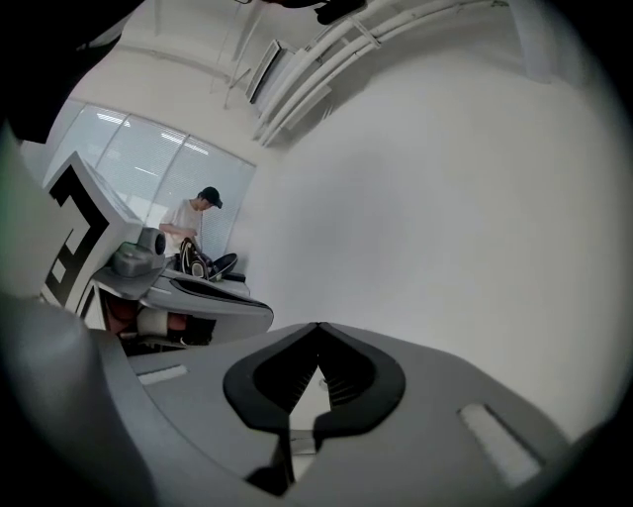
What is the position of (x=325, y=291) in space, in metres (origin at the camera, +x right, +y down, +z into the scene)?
(0.033, 0.195, 0.666)

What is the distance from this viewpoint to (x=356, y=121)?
866mm

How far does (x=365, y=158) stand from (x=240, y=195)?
1.823 m

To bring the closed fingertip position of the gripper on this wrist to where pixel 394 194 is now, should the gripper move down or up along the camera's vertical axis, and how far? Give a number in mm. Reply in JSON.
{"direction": "up", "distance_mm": 266}

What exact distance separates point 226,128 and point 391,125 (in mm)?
2265

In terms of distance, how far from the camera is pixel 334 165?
90.2 cm

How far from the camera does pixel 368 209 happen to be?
61.2cm

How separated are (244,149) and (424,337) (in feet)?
8.706

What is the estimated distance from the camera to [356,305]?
529 millimetres

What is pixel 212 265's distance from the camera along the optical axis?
1322 mm

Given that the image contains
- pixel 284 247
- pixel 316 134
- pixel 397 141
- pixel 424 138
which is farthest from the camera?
pixel 316 134

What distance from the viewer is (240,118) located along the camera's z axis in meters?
1.691

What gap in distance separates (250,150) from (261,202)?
83.8 centimetres

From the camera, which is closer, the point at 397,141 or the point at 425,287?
the point at 425,287

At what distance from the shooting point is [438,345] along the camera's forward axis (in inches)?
11.57

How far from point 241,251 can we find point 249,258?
0.255 metres

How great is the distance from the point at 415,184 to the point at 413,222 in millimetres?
152

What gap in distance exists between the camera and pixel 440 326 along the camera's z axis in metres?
0.309

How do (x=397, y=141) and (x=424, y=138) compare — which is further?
(x=397, y=141)

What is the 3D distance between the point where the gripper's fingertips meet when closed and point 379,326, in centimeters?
44.0

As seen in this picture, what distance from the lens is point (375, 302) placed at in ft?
1.566

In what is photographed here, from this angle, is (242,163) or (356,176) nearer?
(356,176)

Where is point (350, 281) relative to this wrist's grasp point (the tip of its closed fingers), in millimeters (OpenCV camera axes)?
(134, 78, 475)

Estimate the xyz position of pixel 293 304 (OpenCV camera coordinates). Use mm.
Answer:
(-146, 319, 824)

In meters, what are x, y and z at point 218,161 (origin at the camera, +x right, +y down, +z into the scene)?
(-1.372, -1.187, 1.644)

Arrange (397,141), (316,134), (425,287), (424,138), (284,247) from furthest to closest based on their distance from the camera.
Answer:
(316,134), (284,247), (397,141), (424,138), (425,287)

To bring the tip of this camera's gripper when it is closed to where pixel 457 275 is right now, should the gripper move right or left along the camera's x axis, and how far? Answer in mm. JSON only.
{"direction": "right", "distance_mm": 379}
